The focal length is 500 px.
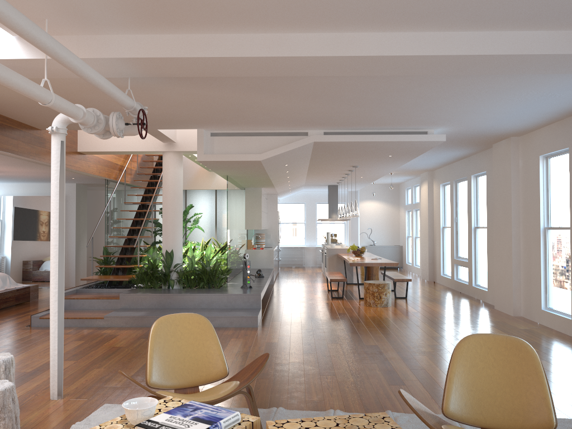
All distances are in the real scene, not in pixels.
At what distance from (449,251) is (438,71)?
25.6 feet

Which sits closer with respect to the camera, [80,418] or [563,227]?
[80,418]

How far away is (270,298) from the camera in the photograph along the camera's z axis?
933 cm

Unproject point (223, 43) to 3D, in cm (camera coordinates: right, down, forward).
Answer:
(-46, -127, 369)

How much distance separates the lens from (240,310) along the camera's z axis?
23.4 feet

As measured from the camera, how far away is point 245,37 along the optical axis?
12.1 ft

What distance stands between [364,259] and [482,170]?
275cm

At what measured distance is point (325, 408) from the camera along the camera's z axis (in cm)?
371

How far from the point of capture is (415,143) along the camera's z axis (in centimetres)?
701

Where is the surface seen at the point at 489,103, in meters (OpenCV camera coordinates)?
(2.23, -1.22, 5.44)

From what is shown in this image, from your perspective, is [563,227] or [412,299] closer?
[563,227]

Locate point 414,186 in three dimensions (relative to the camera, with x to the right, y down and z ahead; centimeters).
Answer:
(371, -81, 1427)

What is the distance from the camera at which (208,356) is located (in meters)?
3.45

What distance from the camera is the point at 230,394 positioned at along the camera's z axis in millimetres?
2926

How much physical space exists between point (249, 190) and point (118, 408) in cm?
821

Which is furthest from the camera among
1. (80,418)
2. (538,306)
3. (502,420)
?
(538,306)

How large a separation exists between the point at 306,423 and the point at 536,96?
4.46 meters

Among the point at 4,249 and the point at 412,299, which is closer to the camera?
the point at 412,299

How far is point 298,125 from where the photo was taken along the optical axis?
660 cm

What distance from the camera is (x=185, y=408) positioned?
85.9 inches

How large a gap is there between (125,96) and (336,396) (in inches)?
117

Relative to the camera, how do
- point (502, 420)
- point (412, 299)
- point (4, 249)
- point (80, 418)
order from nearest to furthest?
1. point (502, 420)
2. point (80, 418)
3. point (412, 299)
4. point (4, 249)

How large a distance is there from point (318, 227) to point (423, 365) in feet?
39.4
